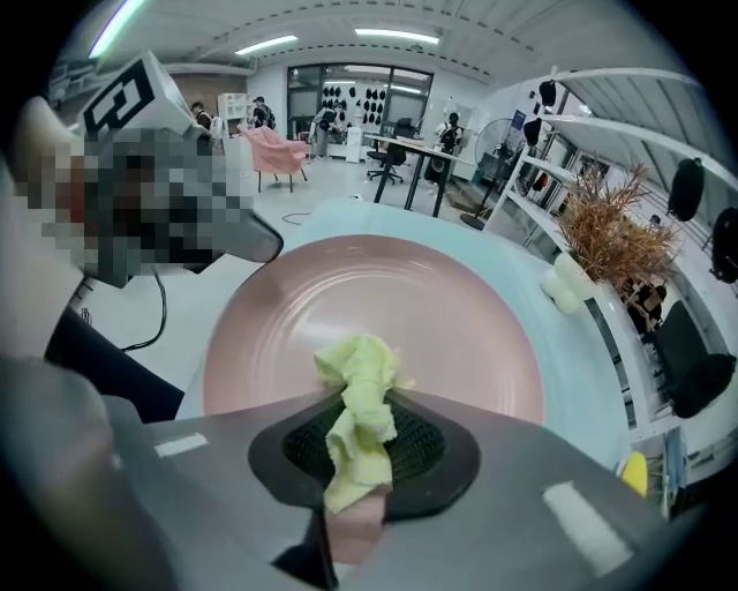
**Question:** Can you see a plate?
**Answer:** Yes.

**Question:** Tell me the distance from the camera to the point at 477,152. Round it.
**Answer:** 2.70 m.

